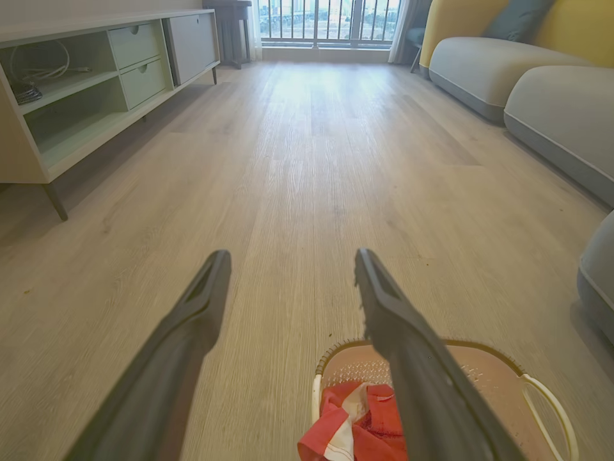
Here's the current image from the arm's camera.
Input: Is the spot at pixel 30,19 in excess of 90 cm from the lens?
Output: Yes.
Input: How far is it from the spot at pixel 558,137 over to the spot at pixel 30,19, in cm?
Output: 215.0
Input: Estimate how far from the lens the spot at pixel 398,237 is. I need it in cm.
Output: 94.1
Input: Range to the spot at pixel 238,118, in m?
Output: 1.830
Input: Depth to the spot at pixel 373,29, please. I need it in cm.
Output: 368.1
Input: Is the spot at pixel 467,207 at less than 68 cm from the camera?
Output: No.
